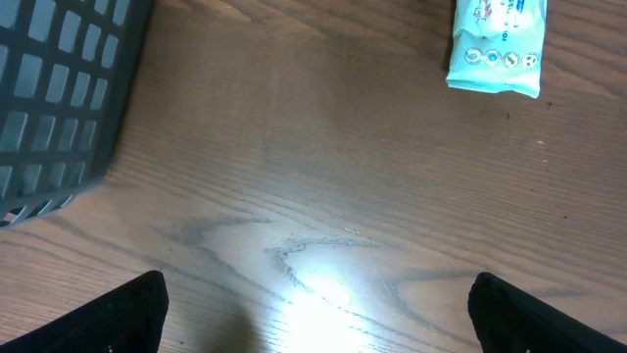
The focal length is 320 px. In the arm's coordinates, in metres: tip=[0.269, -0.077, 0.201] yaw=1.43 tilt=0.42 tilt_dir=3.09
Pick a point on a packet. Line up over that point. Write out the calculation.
Packet: pixel (500, 27)
Spot straight below the gripper: (322, 203)
Gap right in the picture: about 0.143 m
Gap up in the picture: about 0.152 m
Picture right, in the arm's axes = (cos(yaw), sin(yaw)) = (cos(1.43), sin(1.43)) = (0.140, 0.990)
Picture up, in the arm's axes = (-sin(yaw), cos(yaw)) = (-0.990, 0.140)
Move = gap right * picture right + gap up * picture up = 0.143 * (0.140, 0.990) + 0.152 * (-0.990, 0.140) = (-0.130, 0.163) m
New position = tip + move = (0.269, -0.077) + (-0.130, 0.163) = (0.139, 0.086) m
Length of the move = sqrt((-0.130)^2 + 0.163^2) = 0.208 m
Lined up before the move (within 0.02 m)? 0.208 >= 0.02, so no
